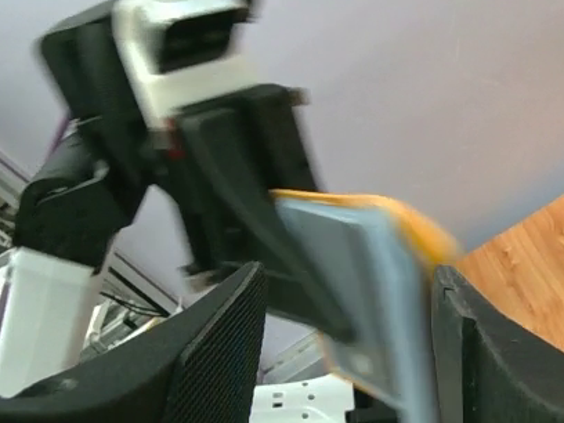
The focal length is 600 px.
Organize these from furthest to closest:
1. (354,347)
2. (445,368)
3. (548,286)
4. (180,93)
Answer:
(548,286), (180,93), (354,347), (445,368)

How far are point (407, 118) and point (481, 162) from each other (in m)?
0.119

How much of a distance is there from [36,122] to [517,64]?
56.4 centimetres

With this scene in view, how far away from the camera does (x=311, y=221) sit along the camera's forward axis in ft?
0.852

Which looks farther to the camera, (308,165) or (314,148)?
(314,148)

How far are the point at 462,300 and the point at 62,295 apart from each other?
355mm

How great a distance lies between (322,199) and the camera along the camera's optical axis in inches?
10.10

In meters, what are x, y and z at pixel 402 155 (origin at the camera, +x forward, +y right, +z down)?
(0.739, 0.154, -0.071)

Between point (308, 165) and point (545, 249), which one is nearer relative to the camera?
point (308, 165)

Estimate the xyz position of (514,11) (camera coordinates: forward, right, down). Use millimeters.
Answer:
(642, 266, -229)

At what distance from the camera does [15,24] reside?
0.664 m

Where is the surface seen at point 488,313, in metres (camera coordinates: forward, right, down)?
(0.106, 0.038, 0.019)

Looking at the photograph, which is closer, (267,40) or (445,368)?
(445,368)

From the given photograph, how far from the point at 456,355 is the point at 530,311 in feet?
1.950

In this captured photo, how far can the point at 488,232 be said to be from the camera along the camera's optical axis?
79.4 cm

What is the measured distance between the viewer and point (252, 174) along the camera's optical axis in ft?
0.914

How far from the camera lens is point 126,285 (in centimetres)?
81.1

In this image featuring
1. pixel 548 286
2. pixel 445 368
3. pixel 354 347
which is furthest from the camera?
pixel 548 286

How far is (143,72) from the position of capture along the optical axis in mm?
289

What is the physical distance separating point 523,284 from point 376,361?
0.483 meters

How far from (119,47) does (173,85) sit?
0.057 m

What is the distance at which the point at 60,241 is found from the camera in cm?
39.4

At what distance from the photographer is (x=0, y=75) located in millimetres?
691
